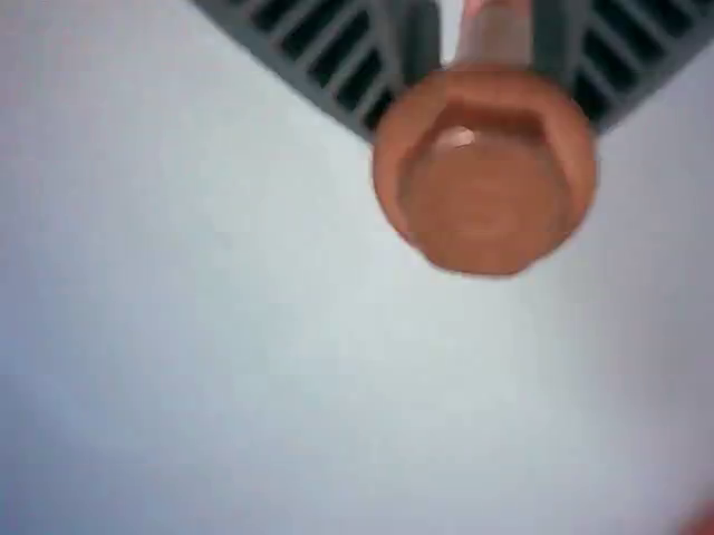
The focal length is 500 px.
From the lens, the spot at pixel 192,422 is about 8.2 inches away.
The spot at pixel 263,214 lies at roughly 7.0 inches from the camera.
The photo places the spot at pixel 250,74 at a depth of 6.5 inches.
